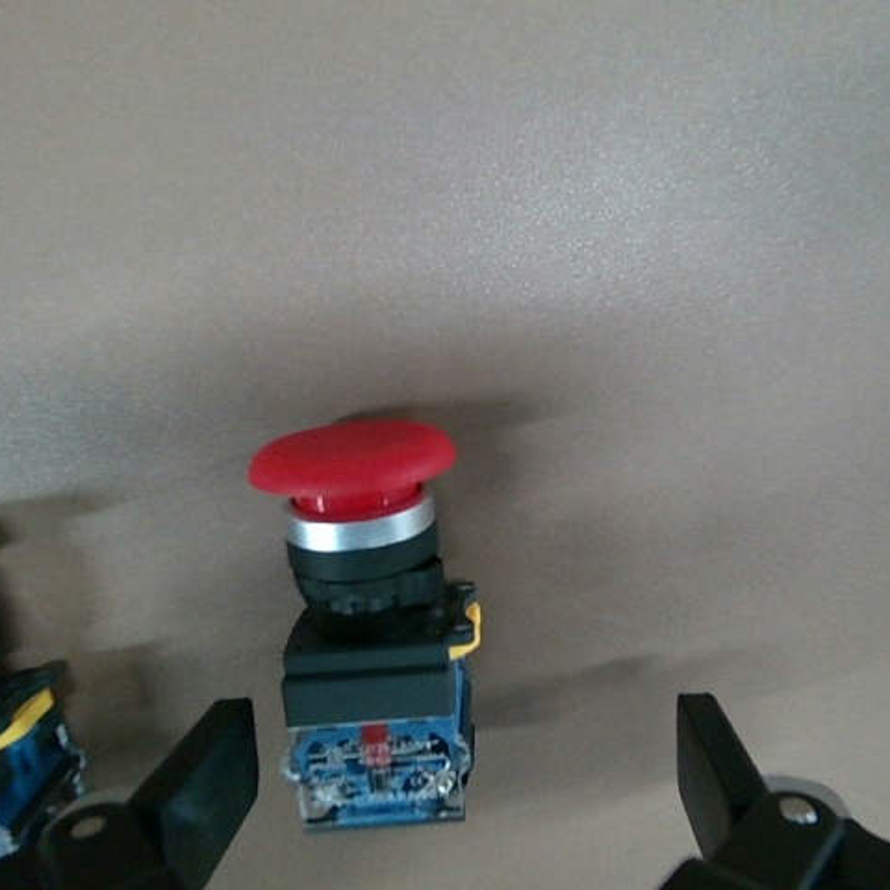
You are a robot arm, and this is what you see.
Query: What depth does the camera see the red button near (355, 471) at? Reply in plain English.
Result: The camera is separated from the red button near (355, 471) by 132 millimetres.
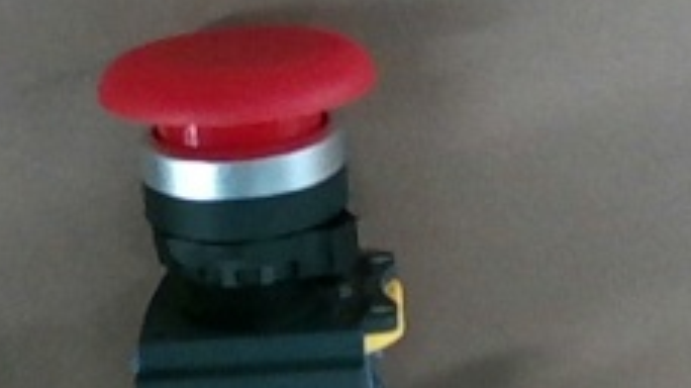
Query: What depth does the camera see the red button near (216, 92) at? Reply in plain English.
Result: The camera is separated from the red button near (216, 92) by 160 millimetres.
